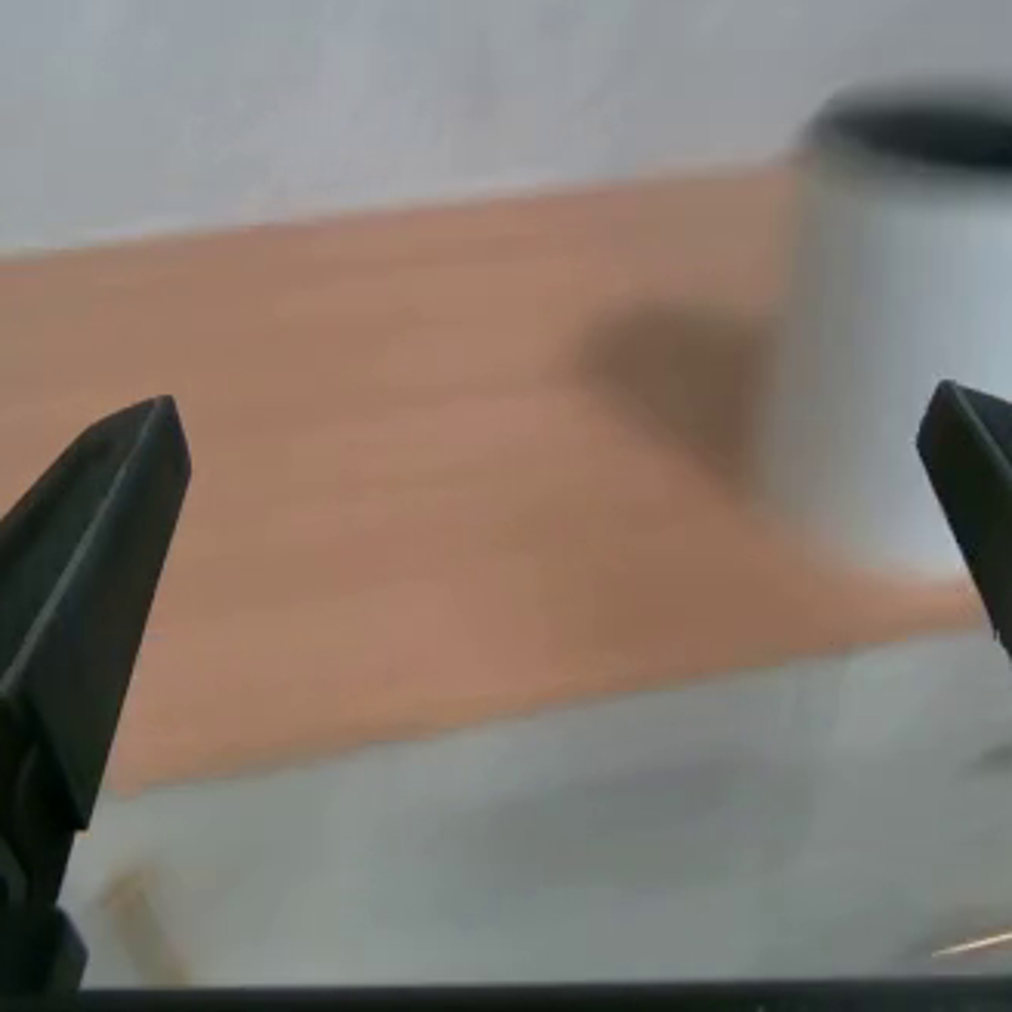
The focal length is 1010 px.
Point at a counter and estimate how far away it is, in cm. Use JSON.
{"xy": [273, 489], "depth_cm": 58.2}
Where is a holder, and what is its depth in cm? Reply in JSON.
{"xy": [936, 334], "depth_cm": 43.9}
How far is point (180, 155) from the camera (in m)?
0.874
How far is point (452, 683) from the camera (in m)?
0.462
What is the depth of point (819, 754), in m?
0.566
